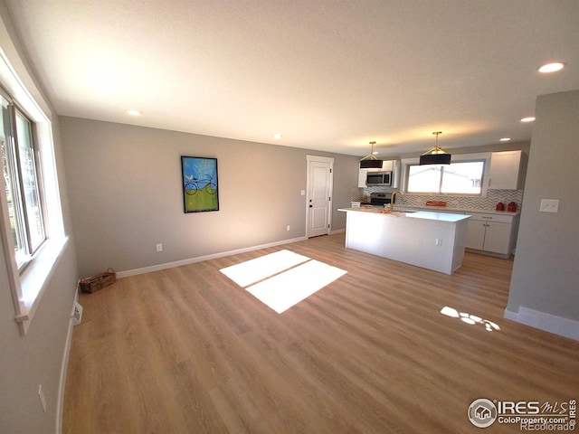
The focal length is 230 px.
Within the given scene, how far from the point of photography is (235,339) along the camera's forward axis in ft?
7.06

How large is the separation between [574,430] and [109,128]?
5.32 meters

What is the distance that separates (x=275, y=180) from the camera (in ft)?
16.8

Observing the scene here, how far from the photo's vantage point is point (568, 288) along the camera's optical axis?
220cm

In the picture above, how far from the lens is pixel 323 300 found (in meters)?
2.84

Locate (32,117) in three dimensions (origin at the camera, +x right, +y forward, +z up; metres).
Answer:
(-2.40, 2.12, 0.92)

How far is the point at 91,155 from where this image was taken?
122 inches

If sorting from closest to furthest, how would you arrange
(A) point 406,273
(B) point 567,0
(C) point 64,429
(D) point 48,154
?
(B) point 567,0, (C) point 64,429, (D) point 48,154, (A) point 406,273

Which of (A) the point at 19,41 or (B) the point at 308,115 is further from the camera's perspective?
(B) the point at 308,115

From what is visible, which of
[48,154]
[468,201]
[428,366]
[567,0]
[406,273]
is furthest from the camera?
[468,201]

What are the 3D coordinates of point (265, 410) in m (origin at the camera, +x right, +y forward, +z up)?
(-0.16, 1.49, -1.26)

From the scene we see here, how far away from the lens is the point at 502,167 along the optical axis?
456 centimetres

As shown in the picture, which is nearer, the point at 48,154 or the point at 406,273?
the point at 48,154

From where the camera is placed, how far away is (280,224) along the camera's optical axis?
541 centimetres

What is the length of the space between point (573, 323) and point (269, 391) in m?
2.95

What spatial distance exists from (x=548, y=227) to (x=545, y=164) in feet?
2.04

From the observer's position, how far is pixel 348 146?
5137mm

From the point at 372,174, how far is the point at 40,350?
673cm

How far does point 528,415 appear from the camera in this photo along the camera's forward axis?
149 centimetres

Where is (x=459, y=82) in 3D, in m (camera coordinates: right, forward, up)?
(1.44, 1.94, 1.14)

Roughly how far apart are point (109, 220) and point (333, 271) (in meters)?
3.49

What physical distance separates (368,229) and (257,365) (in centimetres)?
360

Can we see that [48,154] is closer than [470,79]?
No
